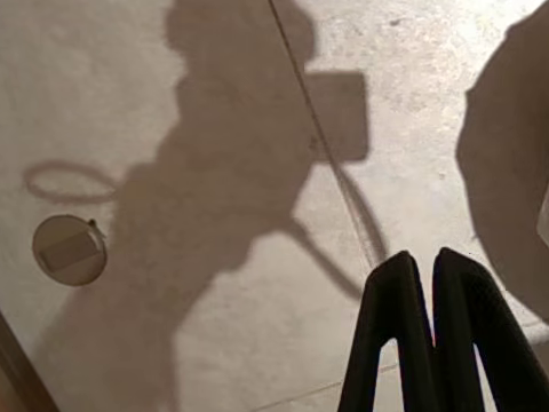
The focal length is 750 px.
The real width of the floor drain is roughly 60 mm.
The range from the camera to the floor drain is 599 mm.
